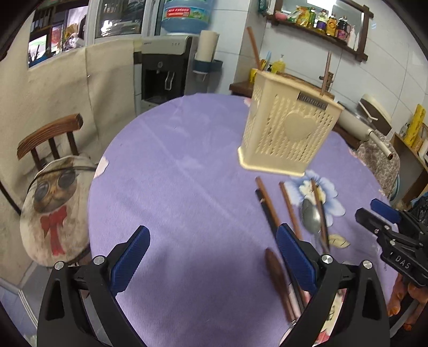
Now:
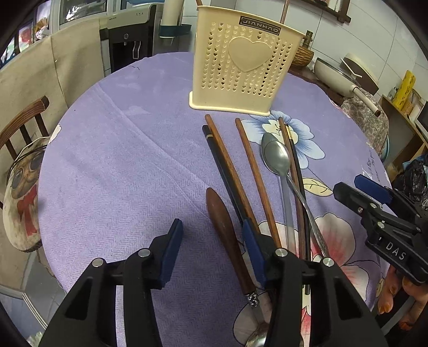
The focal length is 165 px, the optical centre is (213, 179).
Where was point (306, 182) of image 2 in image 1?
[331, 238]
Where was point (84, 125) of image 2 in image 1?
[137, 168]
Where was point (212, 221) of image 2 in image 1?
[268, 272]
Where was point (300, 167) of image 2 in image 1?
[327, 225]
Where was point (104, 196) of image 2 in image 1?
[177, 250]
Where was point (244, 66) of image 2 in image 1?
[293, 137]
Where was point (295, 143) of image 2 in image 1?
[324, 203]
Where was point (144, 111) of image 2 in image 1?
[200, 166]
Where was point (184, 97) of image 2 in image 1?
[234, 154]
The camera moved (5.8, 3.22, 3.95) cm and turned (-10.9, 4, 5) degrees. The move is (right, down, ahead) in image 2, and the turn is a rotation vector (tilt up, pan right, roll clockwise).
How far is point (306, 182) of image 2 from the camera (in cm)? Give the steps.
Match in image 1: (331, 238)
Lens distortion: too large to triangulate
Estimated depth ≈ 17.7 cm
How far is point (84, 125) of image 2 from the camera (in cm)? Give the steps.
Match in image 1: (137, 168)
Lens distortion: too large to triangulate
Estimated depth ≈ 18.1 cm
